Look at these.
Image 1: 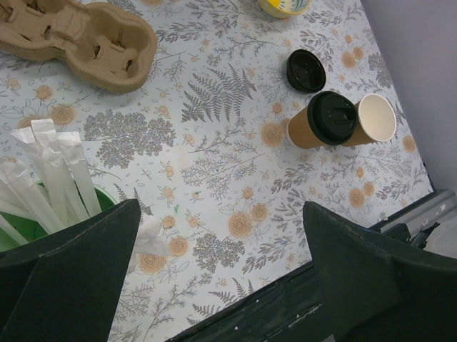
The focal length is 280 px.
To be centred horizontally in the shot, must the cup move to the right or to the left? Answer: left
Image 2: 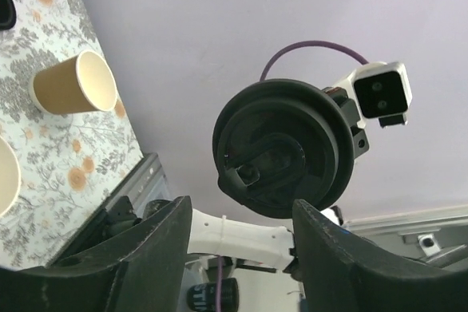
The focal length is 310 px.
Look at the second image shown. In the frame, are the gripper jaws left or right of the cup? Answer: right
